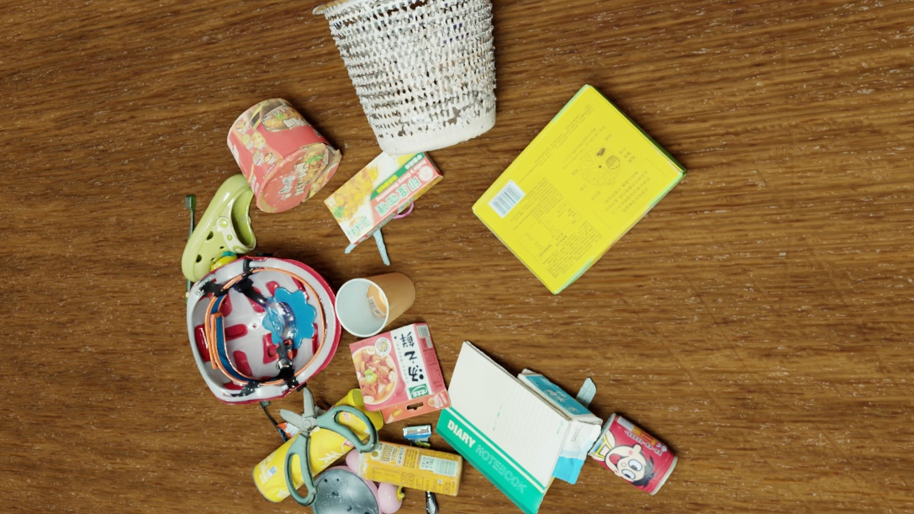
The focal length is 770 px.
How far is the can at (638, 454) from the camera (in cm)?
98.7
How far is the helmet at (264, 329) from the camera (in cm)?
113.3
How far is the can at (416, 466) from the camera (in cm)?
110.3
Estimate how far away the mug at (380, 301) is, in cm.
106.4
